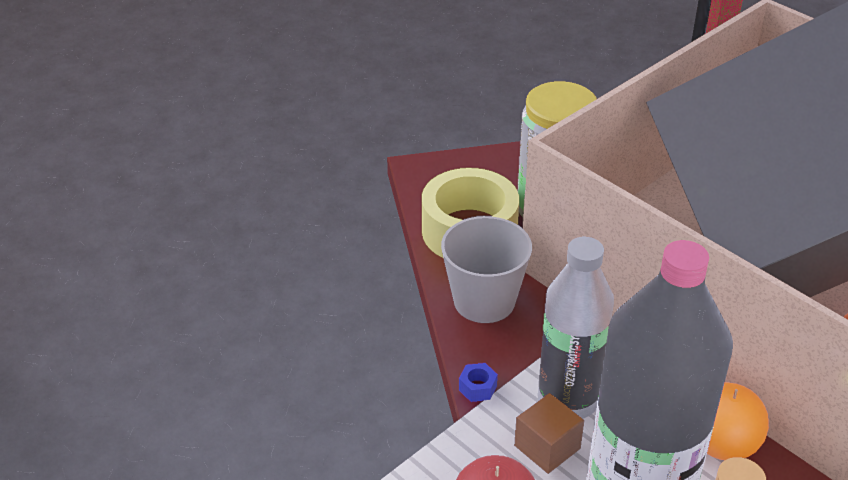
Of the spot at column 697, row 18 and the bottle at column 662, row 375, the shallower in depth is the bottle at column 662, row 375.
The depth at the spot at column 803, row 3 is 3119 mm.
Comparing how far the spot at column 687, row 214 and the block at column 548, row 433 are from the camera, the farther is the spot at column 687, row 214.
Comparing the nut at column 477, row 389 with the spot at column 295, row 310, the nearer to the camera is the nut at column 477, row 389.
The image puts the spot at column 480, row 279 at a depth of 1077 mm.
